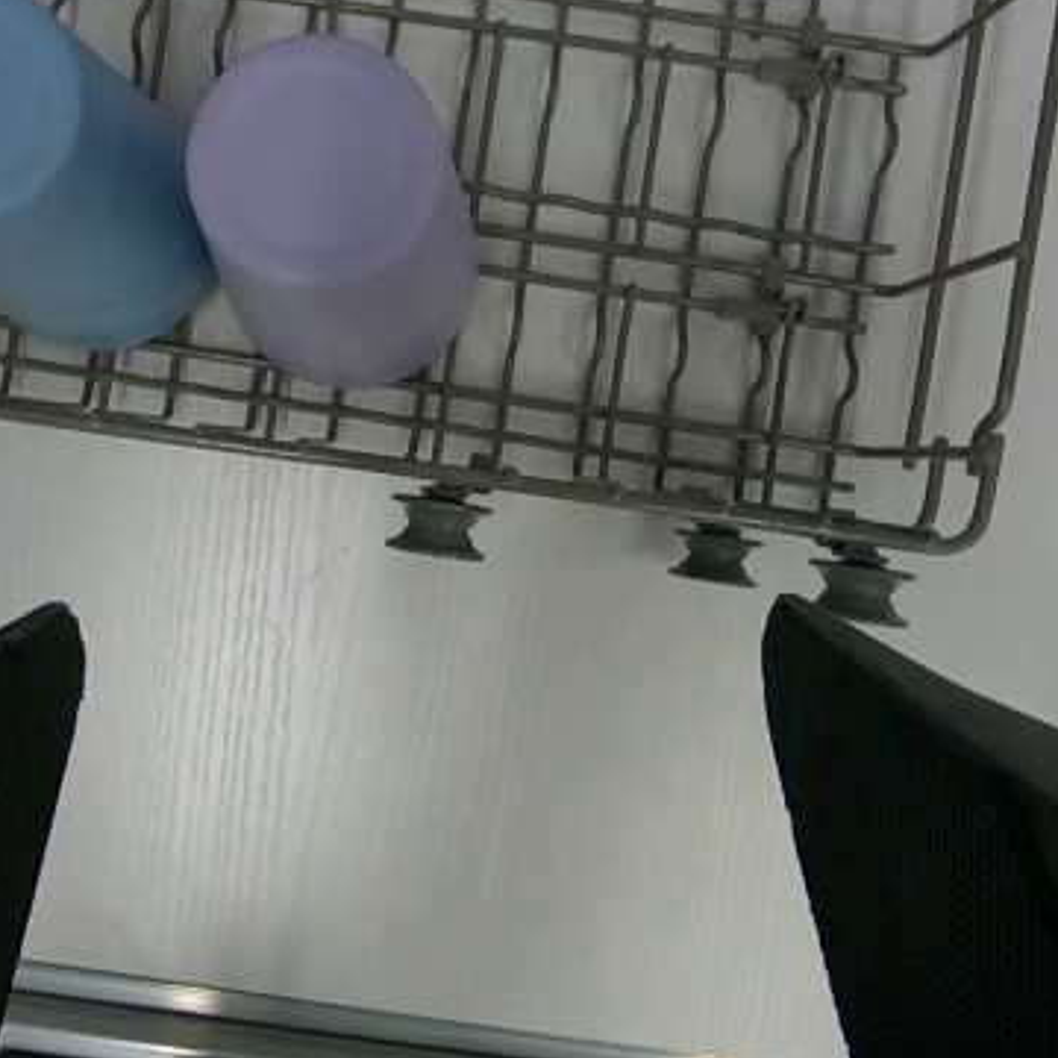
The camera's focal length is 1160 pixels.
If a zoomed-in crop is centered on the blue cup seen at x=13, y=154 and I want it on the lavender cup seen at x=333, y=204 instead, which way do I slide the crop, left or right?
Answer: right
Should a centred tool travel towards or away from the left side of the frame to grab the lavender cup seen at x=333, y=204?
Answer: towards
